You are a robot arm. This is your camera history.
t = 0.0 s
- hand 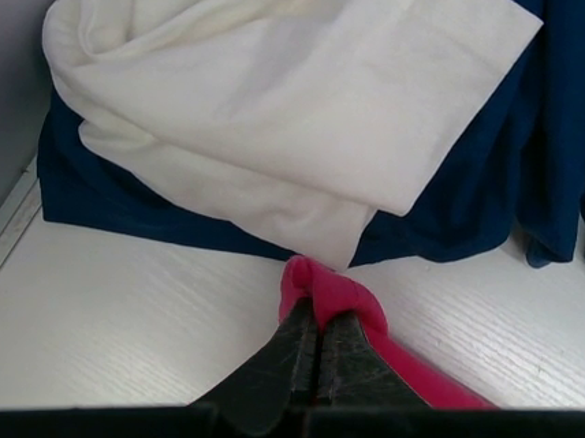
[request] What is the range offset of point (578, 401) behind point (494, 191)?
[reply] ~53 millimetres.
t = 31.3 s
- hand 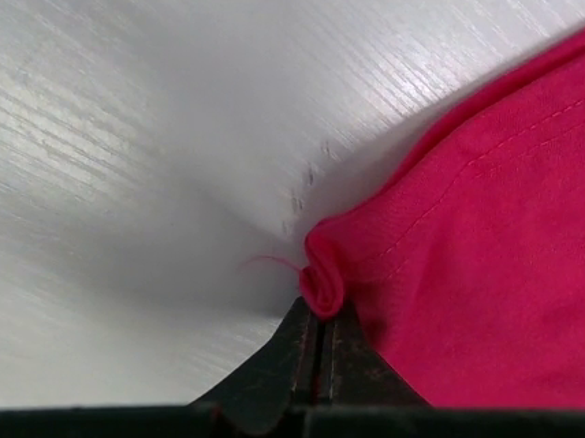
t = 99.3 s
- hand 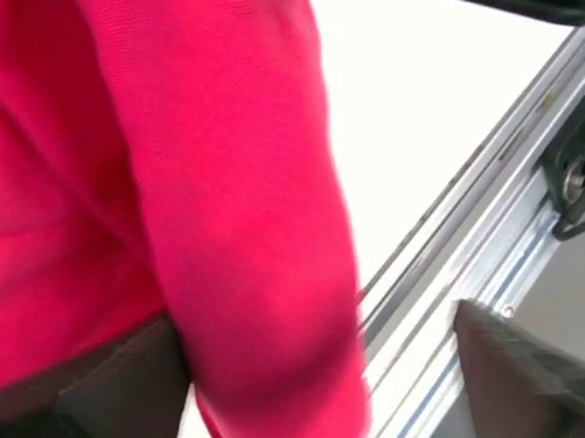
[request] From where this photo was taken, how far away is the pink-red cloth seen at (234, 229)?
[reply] ~118 millimetres.
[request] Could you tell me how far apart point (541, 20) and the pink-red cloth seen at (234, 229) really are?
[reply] ~75 millimetres.
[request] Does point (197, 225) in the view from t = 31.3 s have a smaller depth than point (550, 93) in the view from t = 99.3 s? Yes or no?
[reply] Yes.
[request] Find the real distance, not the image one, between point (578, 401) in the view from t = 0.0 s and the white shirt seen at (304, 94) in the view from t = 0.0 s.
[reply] ~239 millimetres.
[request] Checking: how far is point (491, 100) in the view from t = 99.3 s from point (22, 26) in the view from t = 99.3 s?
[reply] ~222 millimetres.
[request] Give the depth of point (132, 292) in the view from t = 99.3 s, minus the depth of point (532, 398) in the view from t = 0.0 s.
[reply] -118 millimetres.
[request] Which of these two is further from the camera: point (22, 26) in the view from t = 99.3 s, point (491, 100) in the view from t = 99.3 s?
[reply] Point (491, 100) in the view from t = 99.3 s.
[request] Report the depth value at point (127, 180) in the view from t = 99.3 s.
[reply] ~159 millimetres.
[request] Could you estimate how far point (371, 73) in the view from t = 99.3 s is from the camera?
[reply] ~224 millimetres.
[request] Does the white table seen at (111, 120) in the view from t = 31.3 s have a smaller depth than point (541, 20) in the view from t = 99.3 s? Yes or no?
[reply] No.
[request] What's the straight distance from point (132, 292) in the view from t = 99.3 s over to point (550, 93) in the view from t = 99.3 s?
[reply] ~269 millimetres.
